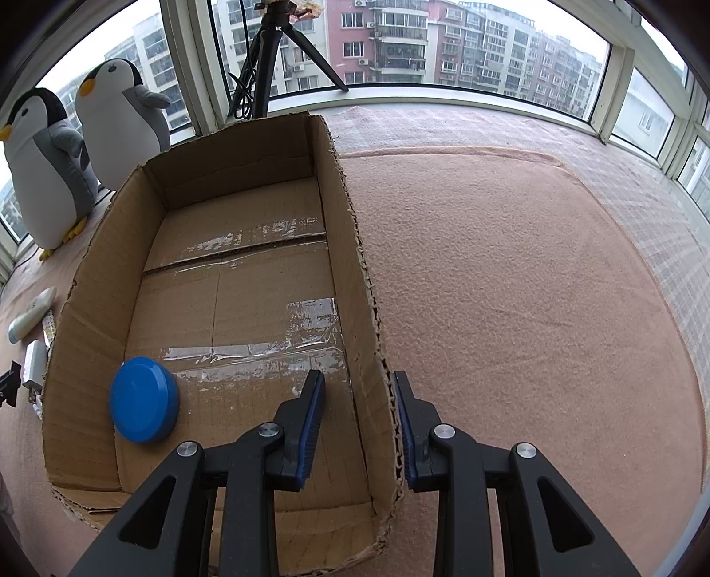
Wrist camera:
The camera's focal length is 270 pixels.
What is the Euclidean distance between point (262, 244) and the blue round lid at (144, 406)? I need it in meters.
0.130 m
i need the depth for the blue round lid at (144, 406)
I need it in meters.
0.108 m
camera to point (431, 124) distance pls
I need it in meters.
0.292 m
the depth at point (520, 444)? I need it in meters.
0.068 m
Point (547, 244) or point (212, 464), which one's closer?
point (212, 464)
